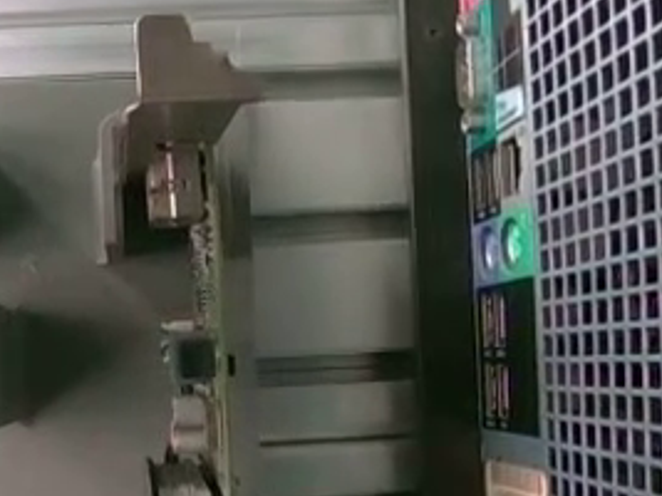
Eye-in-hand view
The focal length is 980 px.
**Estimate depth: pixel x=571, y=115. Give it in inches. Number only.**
8.4

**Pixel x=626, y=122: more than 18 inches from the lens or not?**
no

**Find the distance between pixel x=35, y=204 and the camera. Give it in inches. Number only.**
10.3

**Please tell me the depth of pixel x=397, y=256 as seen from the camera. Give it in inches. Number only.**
11.1

